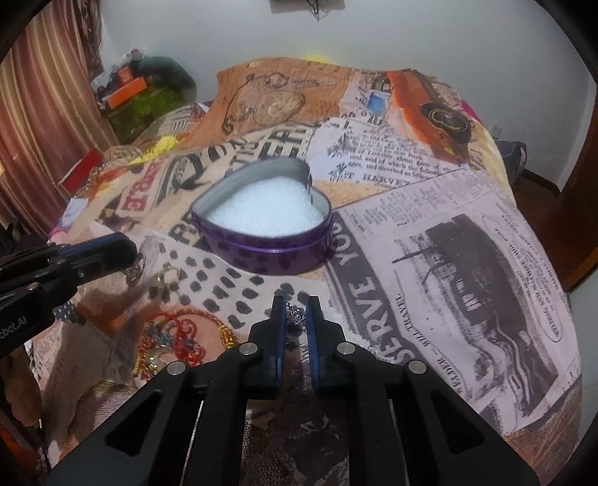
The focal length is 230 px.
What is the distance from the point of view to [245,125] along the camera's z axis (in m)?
0.48

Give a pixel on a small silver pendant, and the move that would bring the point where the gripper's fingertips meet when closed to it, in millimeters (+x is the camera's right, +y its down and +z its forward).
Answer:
(295,314), offset (2, 3, 2)

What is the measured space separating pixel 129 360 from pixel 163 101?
5.679 ft

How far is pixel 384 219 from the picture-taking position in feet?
0.56

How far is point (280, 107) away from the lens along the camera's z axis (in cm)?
48.0

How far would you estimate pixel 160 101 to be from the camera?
45.86 inches

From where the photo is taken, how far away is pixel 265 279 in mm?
151

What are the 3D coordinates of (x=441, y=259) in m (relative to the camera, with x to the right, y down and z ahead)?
(0.106, 0.009, 0.138)

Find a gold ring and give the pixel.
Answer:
(170, 275)

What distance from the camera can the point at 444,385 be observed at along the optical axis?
0.168 feet

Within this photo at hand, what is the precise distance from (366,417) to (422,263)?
0.12 metres

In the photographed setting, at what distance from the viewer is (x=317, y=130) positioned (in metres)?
0.25

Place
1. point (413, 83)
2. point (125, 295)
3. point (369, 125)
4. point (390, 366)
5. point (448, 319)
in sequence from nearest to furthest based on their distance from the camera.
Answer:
point (390, 366) < point (448, 319) < point (125, 295) < point (369, 125) < point (413, 83)

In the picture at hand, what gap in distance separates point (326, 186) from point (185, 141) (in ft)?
1.60

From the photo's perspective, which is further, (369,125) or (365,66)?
(365,66)

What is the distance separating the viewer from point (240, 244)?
0.457 feet

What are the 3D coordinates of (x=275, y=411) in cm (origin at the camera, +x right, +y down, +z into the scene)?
(-0.7, 7.6, 8.7)

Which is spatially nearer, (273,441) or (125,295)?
(273,441)

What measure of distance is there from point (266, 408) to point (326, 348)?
49 mm
